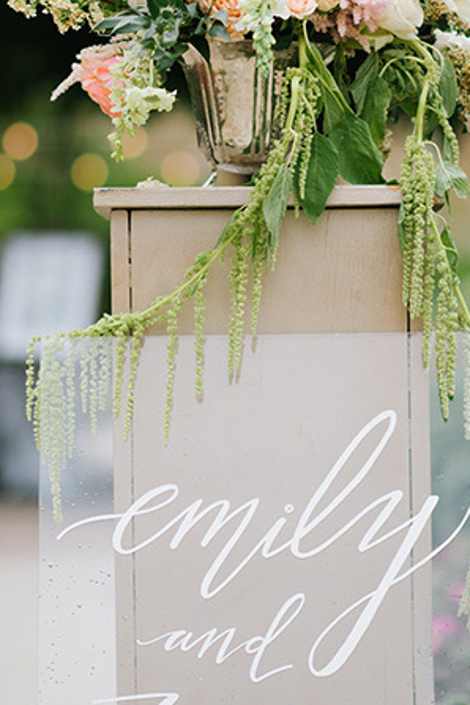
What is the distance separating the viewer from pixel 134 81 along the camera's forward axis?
2.53 metres

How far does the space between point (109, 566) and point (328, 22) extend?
3.41 ft

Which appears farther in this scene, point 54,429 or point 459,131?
point 459,131

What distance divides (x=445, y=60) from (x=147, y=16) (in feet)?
1.81

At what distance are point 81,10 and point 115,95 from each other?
201mm

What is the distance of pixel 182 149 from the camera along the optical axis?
2407cm

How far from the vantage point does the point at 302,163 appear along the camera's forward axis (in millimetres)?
2469

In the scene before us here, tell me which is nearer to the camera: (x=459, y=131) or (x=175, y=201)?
(x=175, y=201)

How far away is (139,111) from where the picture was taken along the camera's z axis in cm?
250

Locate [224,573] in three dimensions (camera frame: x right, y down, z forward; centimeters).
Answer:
(-2, 39, 257)

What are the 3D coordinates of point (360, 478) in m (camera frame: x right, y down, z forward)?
(0.22, 0.22, 2.56)

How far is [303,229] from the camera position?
8.33ft

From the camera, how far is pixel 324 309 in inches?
101

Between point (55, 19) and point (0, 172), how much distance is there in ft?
57.1

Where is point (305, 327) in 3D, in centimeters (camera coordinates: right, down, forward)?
(12, -5, 256)

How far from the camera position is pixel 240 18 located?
2.43 m

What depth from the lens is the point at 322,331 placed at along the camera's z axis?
255cm

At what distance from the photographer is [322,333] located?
8.37ft

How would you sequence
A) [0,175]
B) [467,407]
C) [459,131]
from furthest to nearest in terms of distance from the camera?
[0,175] > [459,131] > [467,407]

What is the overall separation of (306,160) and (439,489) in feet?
2.07

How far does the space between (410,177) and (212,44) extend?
427 mm

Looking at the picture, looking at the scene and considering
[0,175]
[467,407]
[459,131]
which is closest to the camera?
[467,407]
